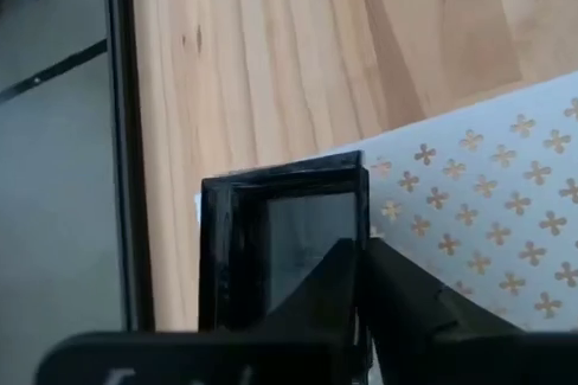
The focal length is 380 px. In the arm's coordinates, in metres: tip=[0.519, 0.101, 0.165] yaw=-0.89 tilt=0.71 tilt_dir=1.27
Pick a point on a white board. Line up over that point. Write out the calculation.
White board: at (560, 164)
Spot straight below the gripper: (450, 269)
Error right in the picture ≈ 0.055 m
Error up in the picture ≈ 0.029 m
Picture right, in the arm's axes = (cos(yaw), sin(yaw)) = (cos(-0.89), sin(-0.89)) = (0.629, -0.777)
Picture up, in the arm's axes = (-sin(yaw), cos(yaw)) = (0.777, 0.629)
Move = error right * picture right + error up * picture up = 0.055 * (0.629, -0.777) + 0.029 * (0.777, 0.629) = (0.057, -0.024) m
Goal = tip + move = (0.519, 0.101) + (0.057, -0.024) = (0.576, 0.077) m
Distance to move = sqrt(0.057^2 + (-0.024)^2) = 0.062 m
Lined up to begin with (within 0.02 m)? 0.062 >= 0.02, so no
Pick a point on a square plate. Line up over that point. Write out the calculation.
Square plate: at (288, 242)
Spot straight below the gripper: (450, 269)
Error right in the picture ≈ -0.029 m
Error up in the picture ≈ 0.007 m
Picture right, in the arm's axes = (cos(yaw), sin(yaw)) = (cos(-0.89), sin(-0.89)) = (0.629, -0.777)
Picture up, in the arm's axes = (-sin(yaw), cos(yaw)) = (0.777, 0.629)
Move = error right * picture right + error up * picture up = -0.029 * (0.629, -0.777) + 0.007 * (0.777, 0.629) = (-0.013, 0.027) m
Goal = tip + move = (0.519, 0.101) + (-0.013, 0.027) = (0.506, 0.128) m
Distance to move = sqrt((-0.013)^2 + 0.027^2) = 0.030 m
Lined up to begin with (within 0.02 m)? 0.030 >= 0.02, so no
